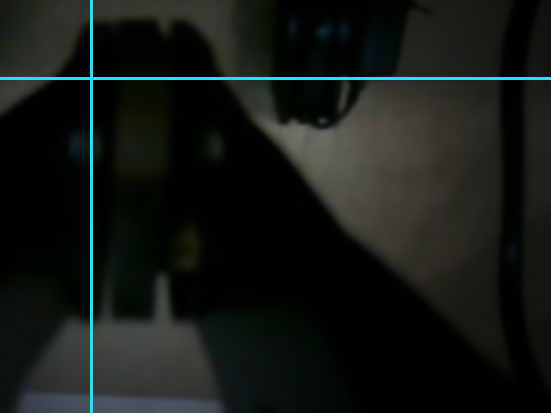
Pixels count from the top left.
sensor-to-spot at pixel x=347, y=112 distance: 71.1 cm.
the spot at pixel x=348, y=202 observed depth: 84.5 cm.
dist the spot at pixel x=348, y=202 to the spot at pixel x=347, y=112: 16.0 cm.
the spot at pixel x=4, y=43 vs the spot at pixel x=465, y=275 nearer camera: The spot at pixel x=4, y=43.
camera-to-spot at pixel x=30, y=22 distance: 66.8 cm.
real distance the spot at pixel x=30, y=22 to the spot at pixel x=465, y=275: 59.3 cm.
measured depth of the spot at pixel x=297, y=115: 70.5 cm.
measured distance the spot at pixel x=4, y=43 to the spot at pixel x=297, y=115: 30.7 cm.
